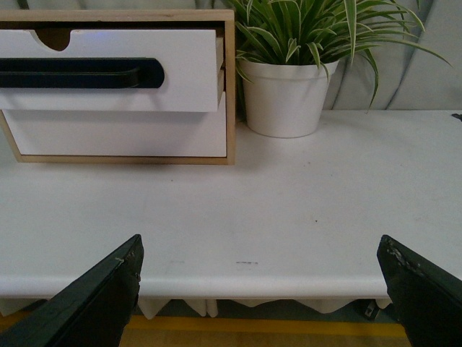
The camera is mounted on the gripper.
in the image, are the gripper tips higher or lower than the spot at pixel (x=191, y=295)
The gripper tips are higher in the image.
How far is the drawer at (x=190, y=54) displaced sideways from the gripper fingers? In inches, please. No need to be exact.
My estimate is 2 in left.
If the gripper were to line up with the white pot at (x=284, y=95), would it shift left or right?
Right, I think.
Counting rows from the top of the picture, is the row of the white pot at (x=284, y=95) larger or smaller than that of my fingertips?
The row number is smaller for the white pot at (x=284, y=95).
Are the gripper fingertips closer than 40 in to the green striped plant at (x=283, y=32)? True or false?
True.
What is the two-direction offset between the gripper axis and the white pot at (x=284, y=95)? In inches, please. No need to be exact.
Move the gripper 3 in right and 2 in down.
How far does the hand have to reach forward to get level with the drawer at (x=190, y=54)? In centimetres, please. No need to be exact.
22 cm ahead.
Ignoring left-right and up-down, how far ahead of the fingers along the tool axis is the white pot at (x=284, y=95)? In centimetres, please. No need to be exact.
About 41 cm.
